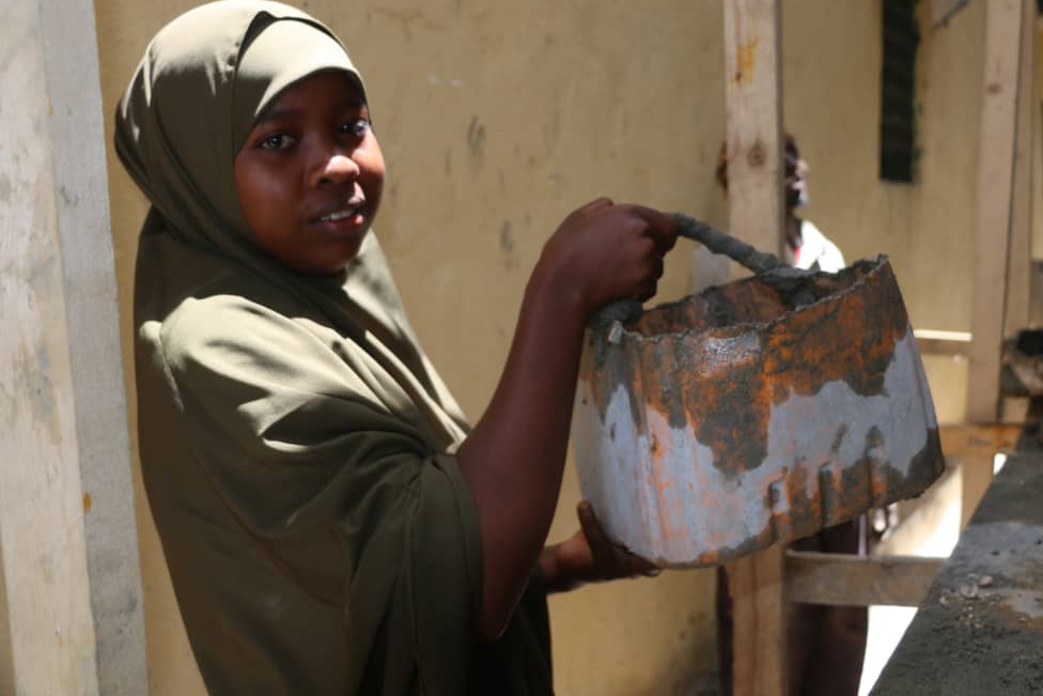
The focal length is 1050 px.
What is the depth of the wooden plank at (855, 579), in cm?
221.7
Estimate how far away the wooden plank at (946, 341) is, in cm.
399.0
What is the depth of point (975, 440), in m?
2.57
